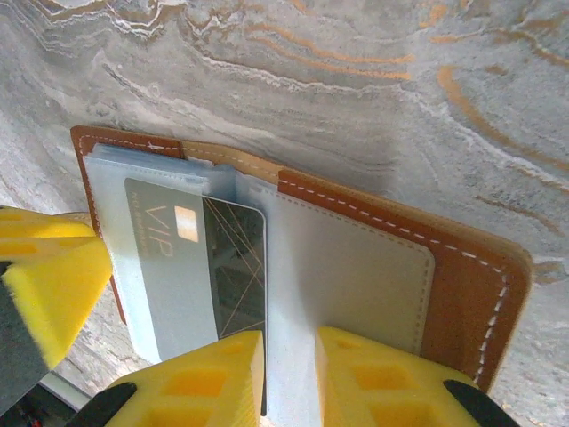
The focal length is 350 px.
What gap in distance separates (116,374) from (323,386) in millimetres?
199

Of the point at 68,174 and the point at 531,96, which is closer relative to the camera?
the point at 531,96

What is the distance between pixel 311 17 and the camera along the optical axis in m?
0.081

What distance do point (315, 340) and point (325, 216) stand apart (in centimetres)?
3.4

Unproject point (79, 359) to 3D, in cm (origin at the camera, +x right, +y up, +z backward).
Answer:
(-15.1, -10.7, -25.2)

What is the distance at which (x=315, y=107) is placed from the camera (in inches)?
3.53

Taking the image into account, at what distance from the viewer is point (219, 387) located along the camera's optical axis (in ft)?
0.234

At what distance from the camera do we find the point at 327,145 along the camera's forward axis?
0.302ft

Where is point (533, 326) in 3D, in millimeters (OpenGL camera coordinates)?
(61, -27, -84)

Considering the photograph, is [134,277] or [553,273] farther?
[134,277]

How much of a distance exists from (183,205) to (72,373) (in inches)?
9.93

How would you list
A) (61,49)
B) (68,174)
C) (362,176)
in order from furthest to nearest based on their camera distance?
(68,174) > (61,49) > (362,176)

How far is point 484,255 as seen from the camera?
0.062 m

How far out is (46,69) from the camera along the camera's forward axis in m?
0.138

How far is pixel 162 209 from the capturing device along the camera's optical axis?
0.110 meters

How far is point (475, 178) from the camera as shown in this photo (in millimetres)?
78

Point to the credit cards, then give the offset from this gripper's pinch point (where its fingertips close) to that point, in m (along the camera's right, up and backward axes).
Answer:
(182, 258), offset (-0.035, 0.021, -0.020)

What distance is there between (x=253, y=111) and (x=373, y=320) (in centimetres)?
6.4
